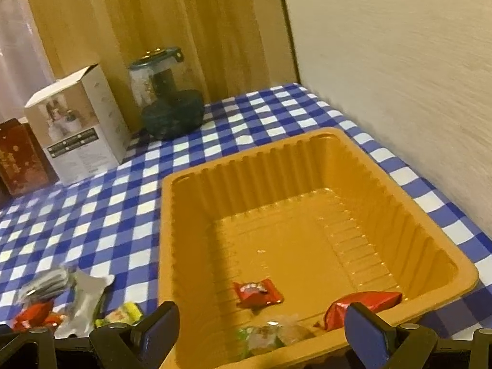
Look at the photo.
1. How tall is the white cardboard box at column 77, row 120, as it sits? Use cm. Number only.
18.0
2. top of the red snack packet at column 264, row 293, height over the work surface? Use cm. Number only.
2.2
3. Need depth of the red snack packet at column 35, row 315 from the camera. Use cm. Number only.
33.0
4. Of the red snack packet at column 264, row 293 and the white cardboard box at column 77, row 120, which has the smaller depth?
red snack packet
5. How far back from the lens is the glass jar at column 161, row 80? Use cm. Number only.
59.7
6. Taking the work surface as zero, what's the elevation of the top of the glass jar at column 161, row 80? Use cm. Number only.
15.8
